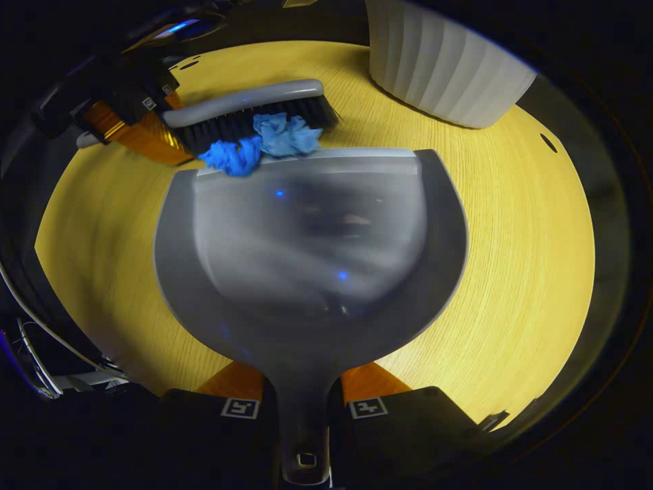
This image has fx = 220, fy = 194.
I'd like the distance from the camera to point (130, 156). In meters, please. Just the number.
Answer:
0.178
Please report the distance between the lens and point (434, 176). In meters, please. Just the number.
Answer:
0.147
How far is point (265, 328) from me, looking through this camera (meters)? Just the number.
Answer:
0.132
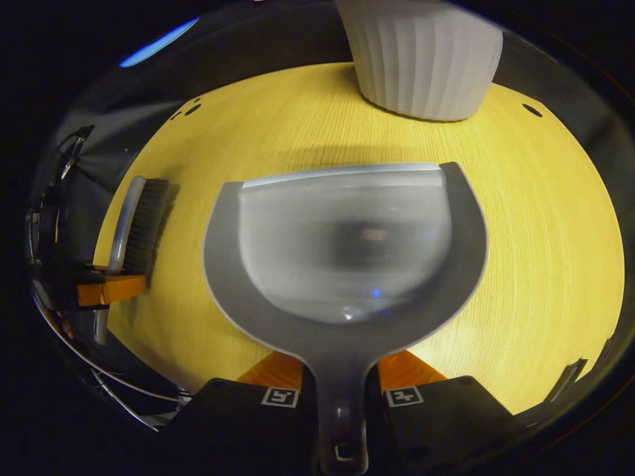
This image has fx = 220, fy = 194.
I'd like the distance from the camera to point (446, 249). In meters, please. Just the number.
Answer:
0.138
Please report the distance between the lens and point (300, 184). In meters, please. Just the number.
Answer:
0.171
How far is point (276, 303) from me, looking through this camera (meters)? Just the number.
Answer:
0.155
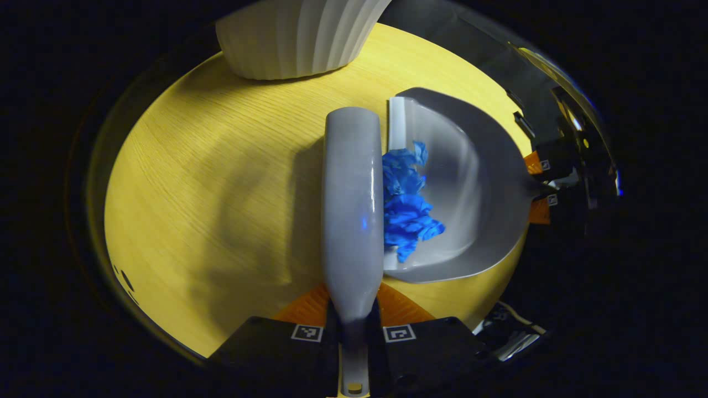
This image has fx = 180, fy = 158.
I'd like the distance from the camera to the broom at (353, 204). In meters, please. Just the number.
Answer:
0.106
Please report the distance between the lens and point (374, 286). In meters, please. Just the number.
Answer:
0.103
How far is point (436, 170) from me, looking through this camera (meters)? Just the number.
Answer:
0.194
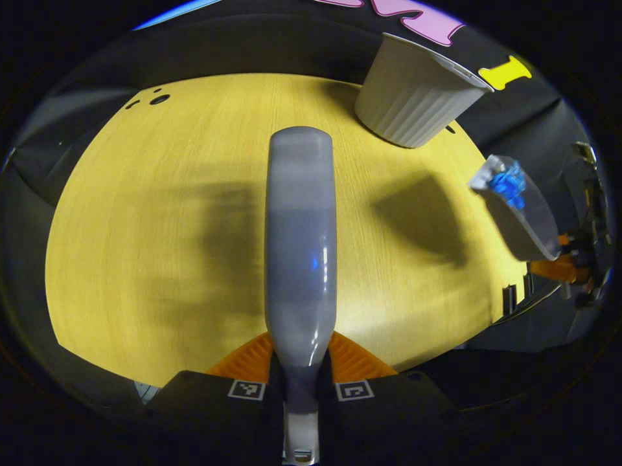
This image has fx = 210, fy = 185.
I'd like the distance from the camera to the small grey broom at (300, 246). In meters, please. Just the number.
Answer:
0.106
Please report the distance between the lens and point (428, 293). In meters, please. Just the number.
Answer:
0.238
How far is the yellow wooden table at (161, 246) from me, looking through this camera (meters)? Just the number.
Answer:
0.192
